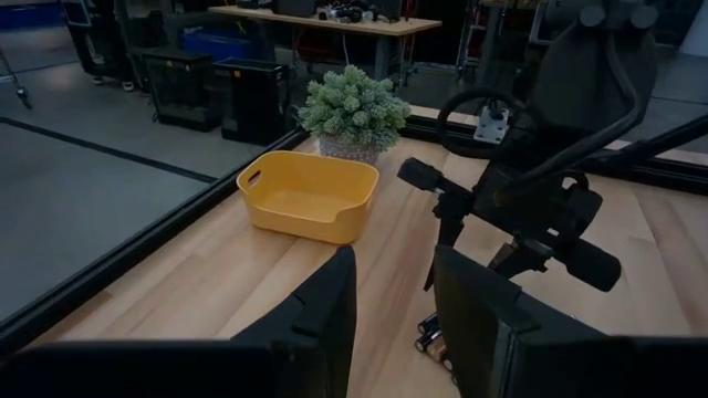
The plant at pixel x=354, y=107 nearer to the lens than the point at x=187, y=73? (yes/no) Yes
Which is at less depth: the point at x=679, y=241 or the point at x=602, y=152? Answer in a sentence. Between the point at x=679, y=241 and the point at x=602, y=152, the one that comes first in depth is the point at x=679, y=241.
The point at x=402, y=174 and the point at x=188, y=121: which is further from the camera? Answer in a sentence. Seen from the camera, of the point at x=402, y=174 and the point at x=188, y=121 the further one is the point at x=188, y=121.
